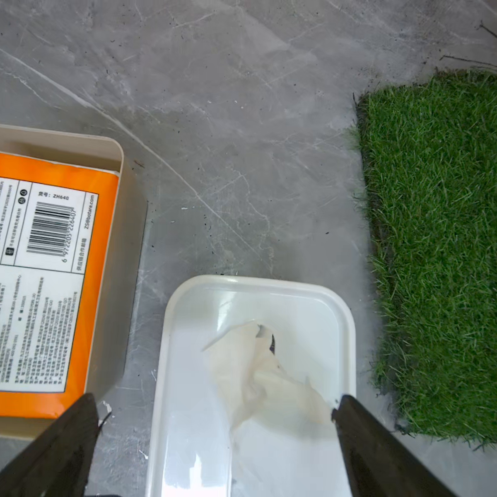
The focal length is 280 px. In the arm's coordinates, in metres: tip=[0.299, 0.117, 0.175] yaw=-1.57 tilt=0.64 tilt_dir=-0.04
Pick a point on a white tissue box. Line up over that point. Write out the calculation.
White tissue box: pixel (257, 297)
Spot straight below the gripper: (209, 360)
Error right in the picture ≈ 0.032 m
Error up in the picture ≈ 0.037 m
Picture right, in the arm's axes = (cos(yaw), sin(yaw)) = (cos(-1.57), sin(-1.57)) = (0.001, -1.000)
Picture up, in the arm's axes = (-sin(yaw), cos(yaw)) = (1.000, 0.001)
Move = error right * picture right + error up * picture up = 0.032 * (0.001, -1.000) + 0.037 * (1.000, 0.001) = (0.037, -0.032) m
New position = tip + move = (0.299, 0.117) + (0.037, -0.032) = (0.336, 0.085) m
Distance to move = sqrt(0.037^2 + (-0.032)^2) = 0.049 m
Lined up already (within 0.02 m)? 0.049 >= 0.02, so no
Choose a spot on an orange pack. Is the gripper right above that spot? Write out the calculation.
Orange pack: pixel (21, 279)
Spot straight below the gripper: (209, 360)
Error right in the picture ≈ -0.120 m
Error up in the picture ≈ 0.046 m
Picture right, in the arm's axes = (cos(yaw), sin(yaw)) = (cos(-1.57), sin(-1.57)) = (0.001, -1.000)
Picture up, in the arm's axes = (-sin(yaw), cos(yaw)) = (1.000, 0.001)
Move = error right * picture right + error up * picture up = -0.120 * (0.001, -1.000) + 0.046 * (1.000, 0.001) = (0.046, 0.120) m
New position = tip + move = (0.299, 0.117) + (0.046, 0.120) = (0.345, 0.237) m
Distance to move = sqrt(0.046^2 + 0.120^2) = 0.129 m
Lined up (within 0.02 m)? 0.129 >= 0.02, so no
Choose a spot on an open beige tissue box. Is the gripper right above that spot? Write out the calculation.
Open beige tissue box: pixel (126, 259)
Spot straight below the gripper: (209, 360)
Error right in the picture ≈ -0.067 m
Error up in the picture ≈ 0.066 m
Picture right, in the arm's axes = (cos(yaw), sin(yaw)) = (cos(-1.57), sin(-1.57)) = (0.001, -1.000)
Picture up, in the arm's axes = (-sin(yaw), cos(yaw)) = (1.000, 0.001)
Move = error right * picture right + error up * picture up = -0.067 * (0.001, -1.000) + 0.066 * (1.000, 0.001) = (0.066, 0.067) m
New position = tip + move = (0.299, 0.117) + (0.066, 0.067) = (0.365, 0.184) m
Distance to move = sqrt(0.066^2 + 0.067^2) = 0.094 m
Lined up (within 0.02 m)? 0.094 >= 0.02, so no
